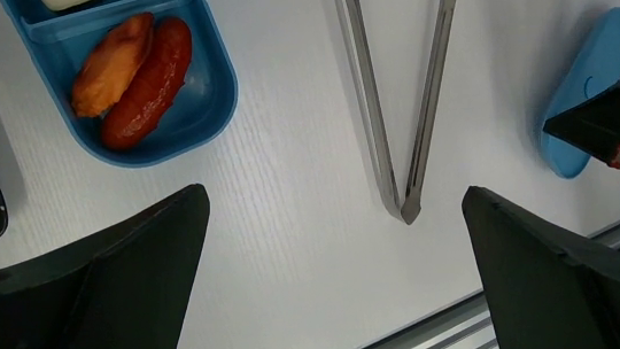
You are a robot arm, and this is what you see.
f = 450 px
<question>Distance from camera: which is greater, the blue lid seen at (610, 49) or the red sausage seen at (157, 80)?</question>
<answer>the blue lid</answer>
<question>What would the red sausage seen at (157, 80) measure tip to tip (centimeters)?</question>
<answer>9.1 centimeters</answer>
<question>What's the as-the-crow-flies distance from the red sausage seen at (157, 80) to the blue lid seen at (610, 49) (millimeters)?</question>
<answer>447 millimeters</answer>
